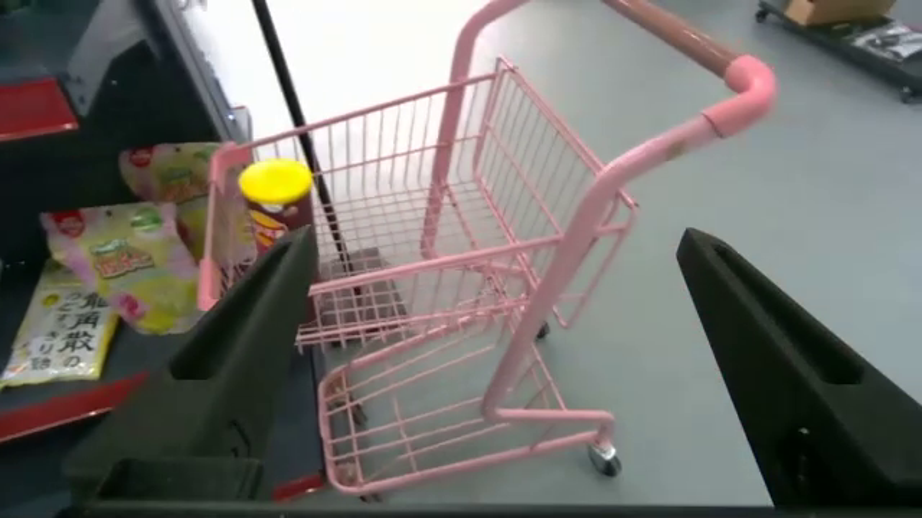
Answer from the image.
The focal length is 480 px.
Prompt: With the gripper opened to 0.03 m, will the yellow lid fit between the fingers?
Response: no

